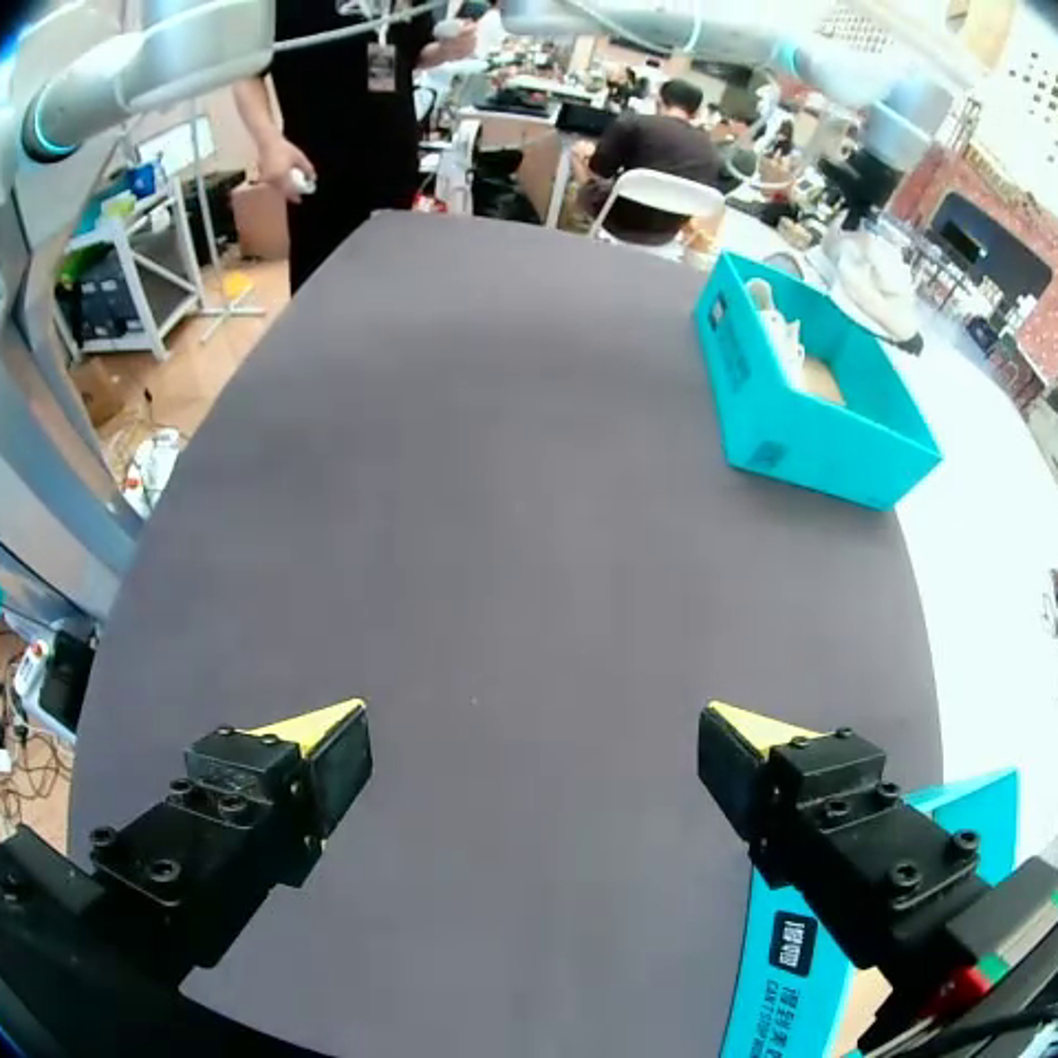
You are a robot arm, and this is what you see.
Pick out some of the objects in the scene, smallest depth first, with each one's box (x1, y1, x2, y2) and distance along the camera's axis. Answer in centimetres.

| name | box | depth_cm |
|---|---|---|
| turquoise storage bin | [694, 253, 941, 511] | 46.2 |
| white chair | [589, 170, 725, 260] | 131.4 |
| white chair | [434, 119, 481, 216] | 162.4 |

